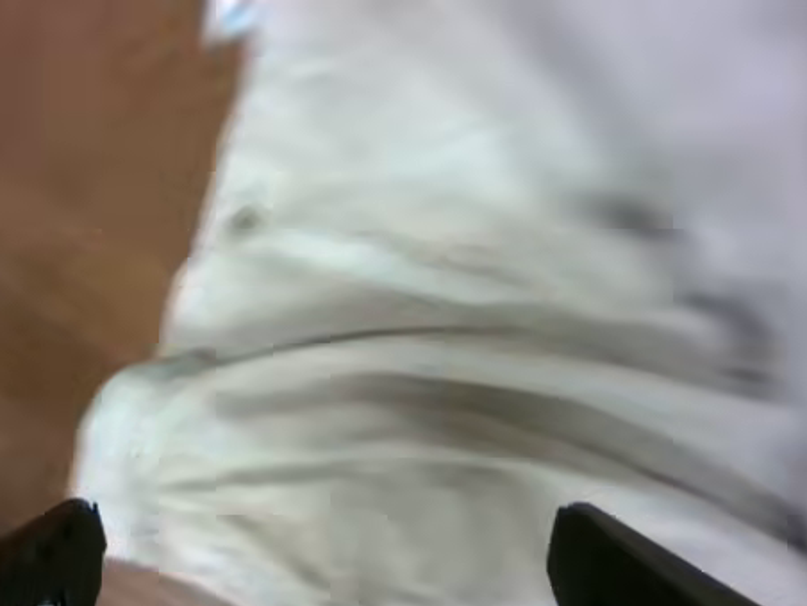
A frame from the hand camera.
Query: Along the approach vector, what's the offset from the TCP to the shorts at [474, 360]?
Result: About 18.4 centimetres.
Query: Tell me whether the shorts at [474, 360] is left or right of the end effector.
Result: Right.
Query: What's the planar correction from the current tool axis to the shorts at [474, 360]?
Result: Right 7.3 centimetres; down 6.7 centimetres.
